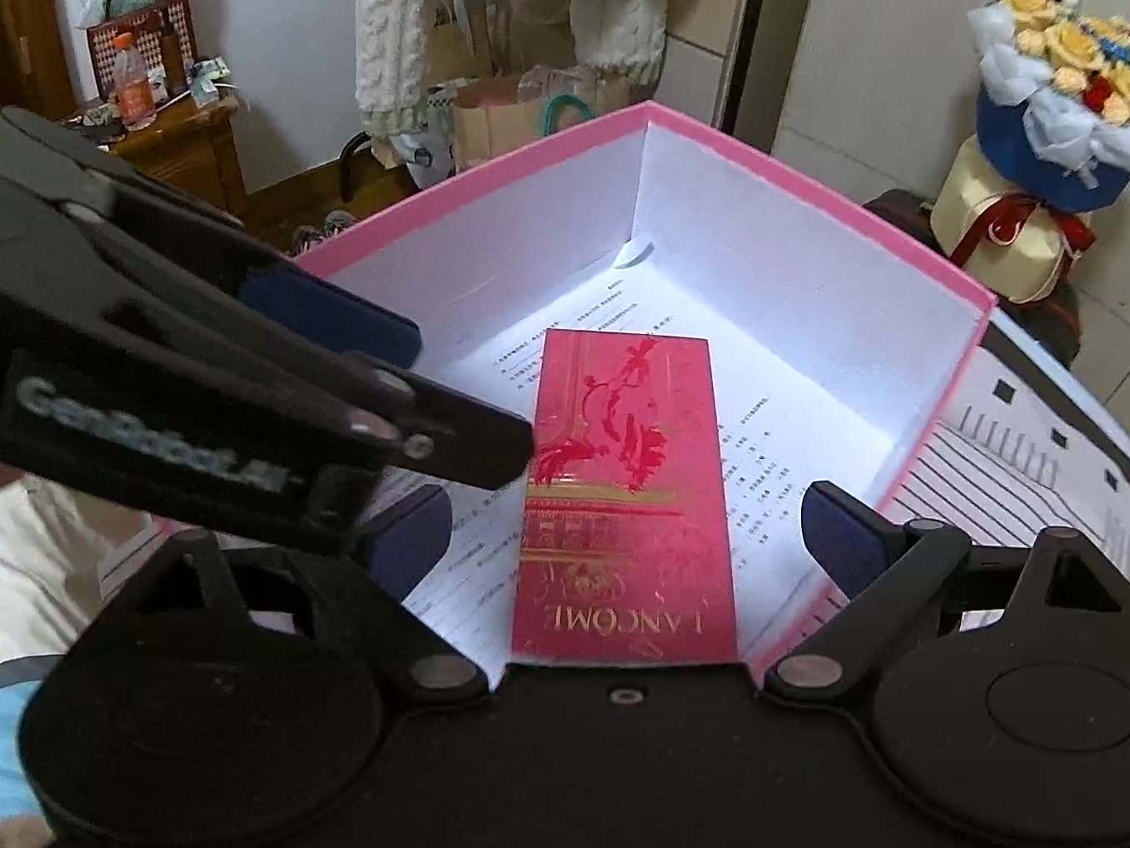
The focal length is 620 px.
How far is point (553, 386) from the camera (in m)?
0.317
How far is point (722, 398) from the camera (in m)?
0.325
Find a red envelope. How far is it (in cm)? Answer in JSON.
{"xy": [625, 509], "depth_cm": 27.1}
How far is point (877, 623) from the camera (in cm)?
6.5
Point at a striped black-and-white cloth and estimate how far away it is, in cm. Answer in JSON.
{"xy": [1075, 467], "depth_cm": 32.7}
